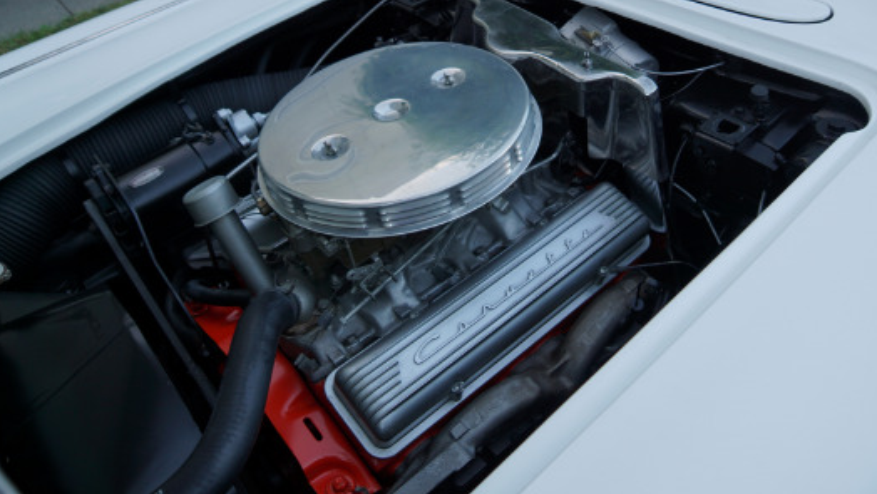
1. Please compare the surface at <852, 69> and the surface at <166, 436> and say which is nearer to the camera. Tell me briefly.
That's the surface at <166, 436>.
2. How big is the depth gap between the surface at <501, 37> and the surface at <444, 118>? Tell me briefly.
The gap is 213 mm.
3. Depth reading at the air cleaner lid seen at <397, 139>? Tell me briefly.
I'd estimate 1084 mm.
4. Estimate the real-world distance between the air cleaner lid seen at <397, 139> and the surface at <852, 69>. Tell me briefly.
Looks like 673 mm.
